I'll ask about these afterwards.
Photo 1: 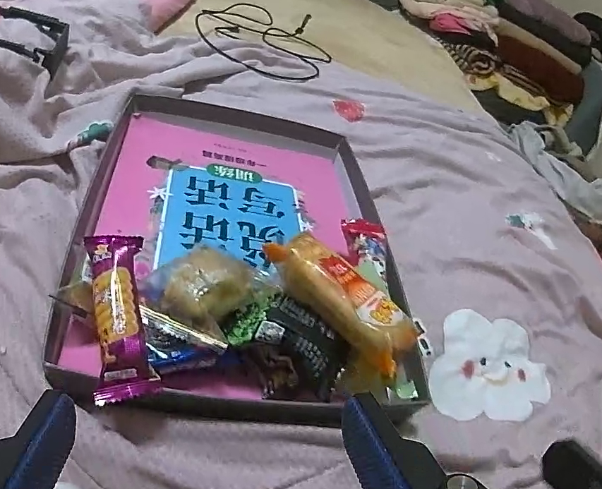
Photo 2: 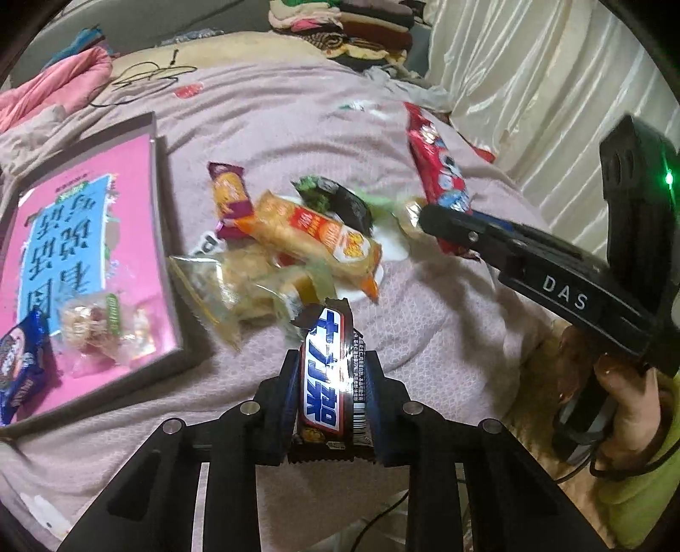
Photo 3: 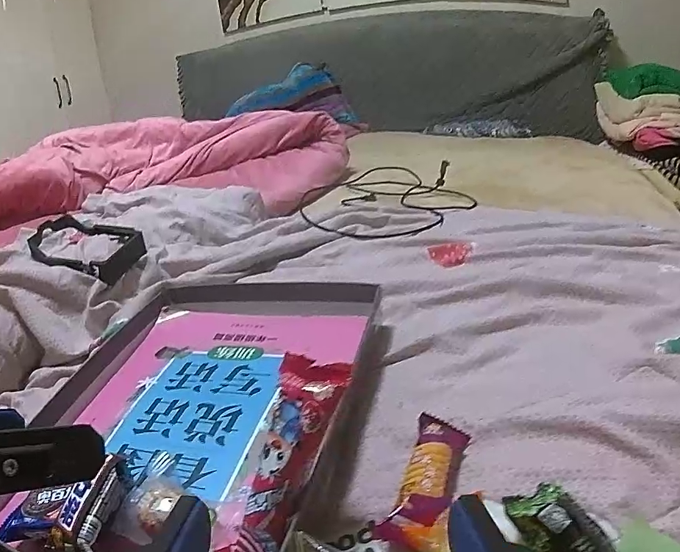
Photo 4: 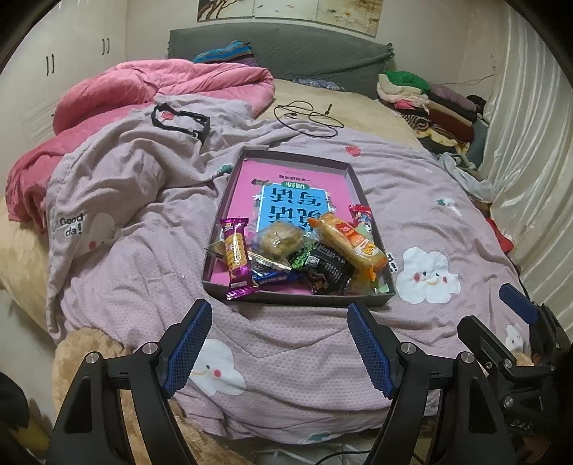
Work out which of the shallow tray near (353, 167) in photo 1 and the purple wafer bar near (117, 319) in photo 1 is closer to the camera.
the purple wafer bar
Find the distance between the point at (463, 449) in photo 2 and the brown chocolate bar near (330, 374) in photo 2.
roughly 2.4 in
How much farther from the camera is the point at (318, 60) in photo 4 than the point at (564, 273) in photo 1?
39.8 in
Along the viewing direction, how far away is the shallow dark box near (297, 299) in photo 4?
roughly 9.1 in
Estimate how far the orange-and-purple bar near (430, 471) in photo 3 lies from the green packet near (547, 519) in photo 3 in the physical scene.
roughly 2.6 in
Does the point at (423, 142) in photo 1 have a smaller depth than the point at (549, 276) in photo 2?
nope
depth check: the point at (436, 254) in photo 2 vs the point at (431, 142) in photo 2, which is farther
the point at (436, 254) in photo 2
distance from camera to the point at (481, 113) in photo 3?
roughly 74.3 in
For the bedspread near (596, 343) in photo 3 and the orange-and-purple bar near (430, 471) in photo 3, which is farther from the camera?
the bedspread
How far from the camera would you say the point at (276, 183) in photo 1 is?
roughly 15.8 in
